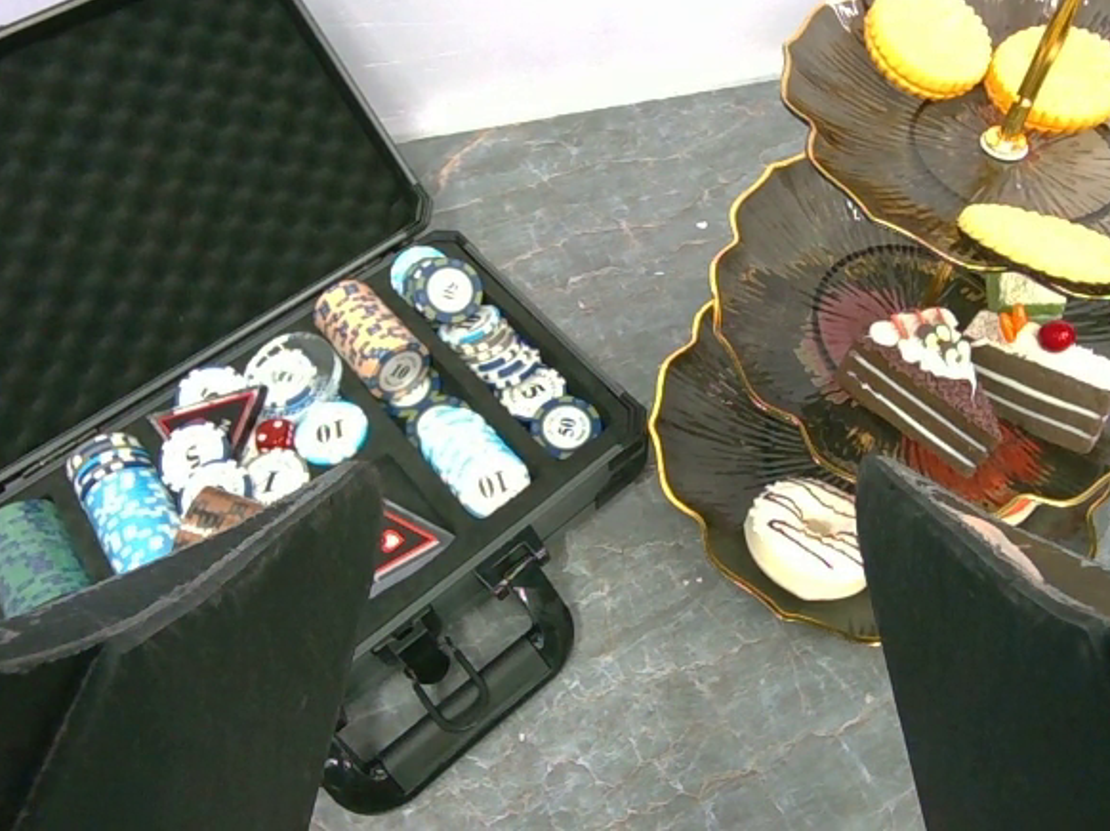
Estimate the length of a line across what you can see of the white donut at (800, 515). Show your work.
True size ≈ 6.1 cm
Edges: (793, 481), (812, 601)
Size in the image = √((812 - 793)² + (601 - 481)²) = 121 px
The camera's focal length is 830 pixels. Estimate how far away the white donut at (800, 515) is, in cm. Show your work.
Distance from the camera = focal length · true size / size in the image = 830 · 6.1 / 121 = 41.8 cm
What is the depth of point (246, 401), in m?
0.463
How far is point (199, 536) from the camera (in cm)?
41.2
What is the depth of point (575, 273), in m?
0.578
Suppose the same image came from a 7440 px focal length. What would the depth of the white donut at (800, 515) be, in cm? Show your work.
Distance from the camera = focal length · true size / size in the image = 7440 · 6.1 / 121 = 375.1 cm
